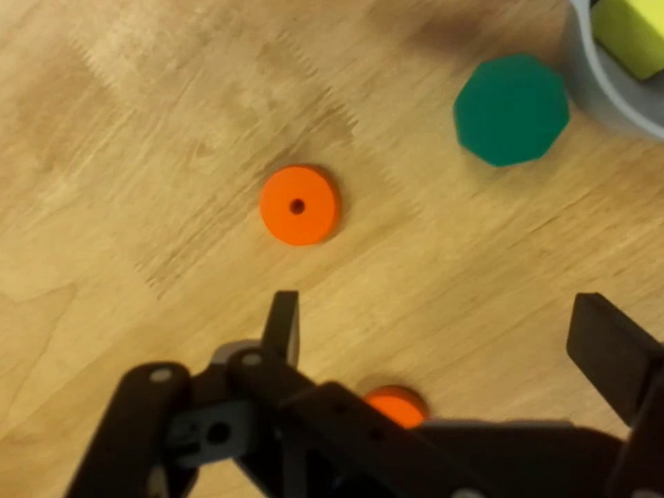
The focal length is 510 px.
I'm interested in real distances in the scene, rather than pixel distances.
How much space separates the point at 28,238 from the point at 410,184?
0.205 metres

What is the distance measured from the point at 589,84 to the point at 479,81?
36 millimetres

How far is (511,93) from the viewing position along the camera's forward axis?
17.5cm

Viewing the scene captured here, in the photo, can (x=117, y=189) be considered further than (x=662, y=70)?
Yes

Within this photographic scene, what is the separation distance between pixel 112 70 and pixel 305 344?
163 millimetres

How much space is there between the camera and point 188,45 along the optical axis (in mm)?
238

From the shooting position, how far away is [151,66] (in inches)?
9.58

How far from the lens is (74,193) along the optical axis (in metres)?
0.264

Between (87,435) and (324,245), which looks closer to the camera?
(324,245)

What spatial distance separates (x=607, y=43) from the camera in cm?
19.3

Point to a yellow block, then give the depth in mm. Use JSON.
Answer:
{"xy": [644, 34], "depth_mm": 173}

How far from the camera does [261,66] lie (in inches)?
9.15

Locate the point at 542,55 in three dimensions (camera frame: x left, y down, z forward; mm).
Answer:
(-87, -79, 208)

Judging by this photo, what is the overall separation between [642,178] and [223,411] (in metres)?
0.191

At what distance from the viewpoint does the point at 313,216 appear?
228 mm

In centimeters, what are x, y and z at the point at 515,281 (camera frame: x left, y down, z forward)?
(-8.2, 1.4, 22.5)

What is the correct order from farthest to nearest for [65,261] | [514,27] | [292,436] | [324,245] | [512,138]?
[65,261] > [324,245] > [514,27] > [512,138] > [292,436]

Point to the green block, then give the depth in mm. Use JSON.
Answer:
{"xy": [511, 111], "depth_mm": 176}

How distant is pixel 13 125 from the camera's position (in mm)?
265
